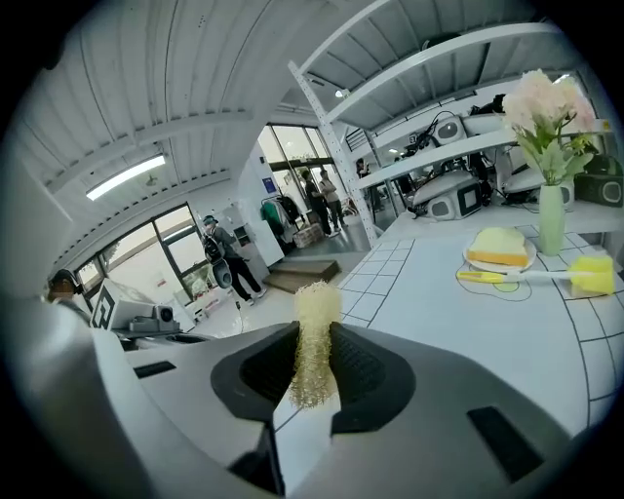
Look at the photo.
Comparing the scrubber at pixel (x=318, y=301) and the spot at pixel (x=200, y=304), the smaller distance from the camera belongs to the scrubber at pixel (x=318, y=301).
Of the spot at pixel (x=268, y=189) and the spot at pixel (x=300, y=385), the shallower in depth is the spot at pixel (x=300, y=385).
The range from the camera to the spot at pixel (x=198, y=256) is 2.89 m.
